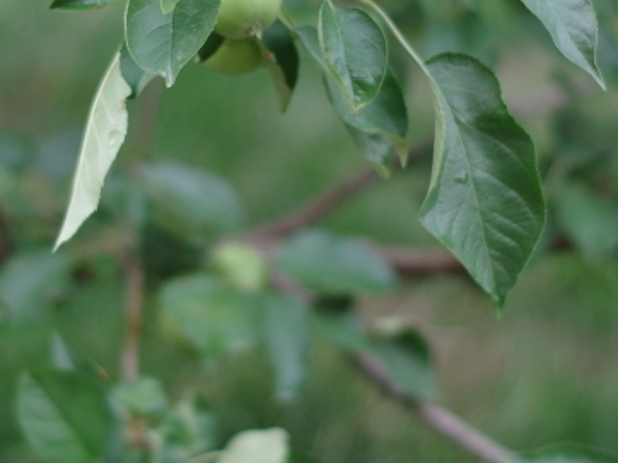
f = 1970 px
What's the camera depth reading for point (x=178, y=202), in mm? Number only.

881

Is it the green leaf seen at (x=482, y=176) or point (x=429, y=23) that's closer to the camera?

green leaf seen at (x=482, y=176)

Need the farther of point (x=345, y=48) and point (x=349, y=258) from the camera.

point (x=349, y=258)

